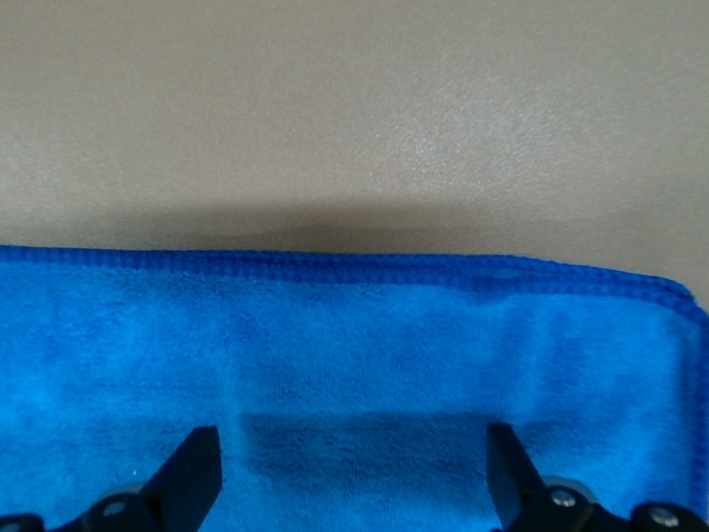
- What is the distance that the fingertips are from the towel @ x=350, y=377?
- 26 mm
